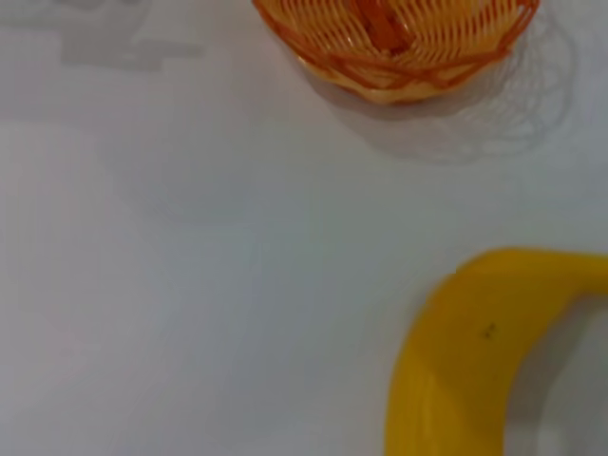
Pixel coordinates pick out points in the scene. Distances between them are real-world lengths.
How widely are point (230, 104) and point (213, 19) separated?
0.058 metres

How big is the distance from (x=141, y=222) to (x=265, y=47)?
0.107 m

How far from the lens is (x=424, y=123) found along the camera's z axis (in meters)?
0.255

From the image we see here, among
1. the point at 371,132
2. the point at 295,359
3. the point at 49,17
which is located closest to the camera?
the point at 295,359

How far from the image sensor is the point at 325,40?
0.904 ft

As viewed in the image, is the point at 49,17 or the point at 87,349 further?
the point at 49,17

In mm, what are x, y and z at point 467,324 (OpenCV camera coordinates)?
(55, 33, 203)

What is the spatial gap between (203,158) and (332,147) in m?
0.059

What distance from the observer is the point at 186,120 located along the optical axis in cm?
27.2

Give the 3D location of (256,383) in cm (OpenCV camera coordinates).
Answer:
(-2.0, 5.7, 21.3)

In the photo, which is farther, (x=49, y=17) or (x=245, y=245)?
(x=49, y=17)

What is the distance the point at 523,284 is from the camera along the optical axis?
0.206 m

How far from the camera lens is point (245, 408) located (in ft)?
0.686

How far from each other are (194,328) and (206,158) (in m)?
0.079

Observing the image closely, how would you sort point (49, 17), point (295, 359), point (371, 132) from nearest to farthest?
point (295, 359)
point (371, 132)
point (49, 17)

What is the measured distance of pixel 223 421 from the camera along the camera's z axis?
208mm

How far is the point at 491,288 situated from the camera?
0.207 meters

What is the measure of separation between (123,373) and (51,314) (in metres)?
0.042

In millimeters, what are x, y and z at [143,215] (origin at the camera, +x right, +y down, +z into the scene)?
(-72, -6, 251)

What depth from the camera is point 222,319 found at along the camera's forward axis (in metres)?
0.225

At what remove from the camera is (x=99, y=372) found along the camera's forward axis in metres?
0.222

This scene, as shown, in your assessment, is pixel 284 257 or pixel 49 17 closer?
pixel 284 257

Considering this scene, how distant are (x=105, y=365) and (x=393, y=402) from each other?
0.110 meters
